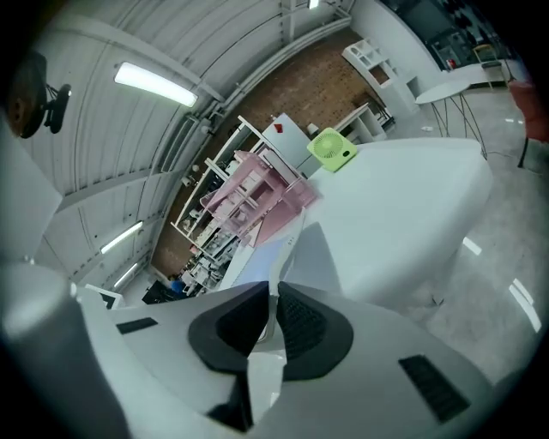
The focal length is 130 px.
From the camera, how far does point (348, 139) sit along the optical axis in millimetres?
2220

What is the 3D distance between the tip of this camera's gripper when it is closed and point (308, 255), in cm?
14.7

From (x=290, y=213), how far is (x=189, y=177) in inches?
113.82

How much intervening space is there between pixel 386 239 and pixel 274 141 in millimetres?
2276

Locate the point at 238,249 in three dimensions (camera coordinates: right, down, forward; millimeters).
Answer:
(-188, 172, 695)

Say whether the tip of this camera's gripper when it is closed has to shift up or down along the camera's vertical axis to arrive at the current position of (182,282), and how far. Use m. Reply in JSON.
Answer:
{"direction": "down", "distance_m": 2.271}

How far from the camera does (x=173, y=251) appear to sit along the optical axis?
13.842 feet

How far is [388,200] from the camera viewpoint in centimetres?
17.3

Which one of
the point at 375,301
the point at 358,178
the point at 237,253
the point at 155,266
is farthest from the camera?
the point at 155,266

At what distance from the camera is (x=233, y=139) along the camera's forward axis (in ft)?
6.70

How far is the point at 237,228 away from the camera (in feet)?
1.57

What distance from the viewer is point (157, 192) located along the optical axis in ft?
9.08

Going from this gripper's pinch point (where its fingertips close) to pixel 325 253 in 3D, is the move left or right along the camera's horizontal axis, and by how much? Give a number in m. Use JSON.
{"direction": "right", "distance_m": 0.096}

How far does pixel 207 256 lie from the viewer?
337.6 cm

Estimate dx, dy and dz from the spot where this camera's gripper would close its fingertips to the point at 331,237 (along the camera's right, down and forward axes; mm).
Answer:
(116, -18, 119)

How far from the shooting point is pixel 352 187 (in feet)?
0.92

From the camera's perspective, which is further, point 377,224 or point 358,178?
point 358,178

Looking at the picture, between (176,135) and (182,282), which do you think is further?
(182,282)

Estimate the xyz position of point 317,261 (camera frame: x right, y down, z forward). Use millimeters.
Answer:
(76, 74, 205)

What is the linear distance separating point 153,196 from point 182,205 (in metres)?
0.84

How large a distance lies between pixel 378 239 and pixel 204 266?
14.248 feet

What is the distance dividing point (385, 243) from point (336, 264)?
7.5 cm

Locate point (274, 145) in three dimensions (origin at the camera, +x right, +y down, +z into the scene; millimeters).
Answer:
(23, -1235, 2016)

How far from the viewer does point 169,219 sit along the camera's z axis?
358.2 cm

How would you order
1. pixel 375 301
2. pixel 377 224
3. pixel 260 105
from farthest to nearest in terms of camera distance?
pixel 260 105 > pixel 377 224 > pixel 375 301

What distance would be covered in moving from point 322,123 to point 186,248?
5.42 metres
